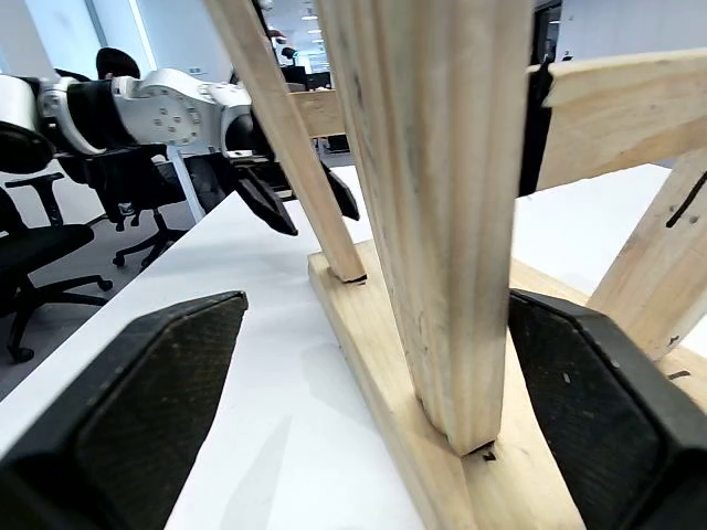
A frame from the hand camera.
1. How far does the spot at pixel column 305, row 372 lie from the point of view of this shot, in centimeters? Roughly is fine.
roughly 20 centimeters
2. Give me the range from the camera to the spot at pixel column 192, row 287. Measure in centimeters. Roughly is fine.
roughly 31 centimeters
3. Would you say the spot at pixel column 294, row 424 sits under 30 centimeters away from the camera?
yes
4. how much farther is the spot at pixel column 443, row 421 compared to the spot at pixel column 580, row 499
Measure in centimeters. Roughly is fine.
roughly 5 centimeters
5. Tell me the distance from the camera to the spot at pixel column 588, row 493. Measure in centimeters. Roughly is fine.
roughly 6 centimeters
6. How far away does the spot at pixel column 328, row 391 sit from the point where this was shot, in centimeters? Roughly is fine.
roughly 19 centimeters
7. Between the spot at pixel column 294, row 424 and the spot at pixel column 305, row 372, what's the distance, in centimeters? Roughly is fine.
roughly 4 centimeters
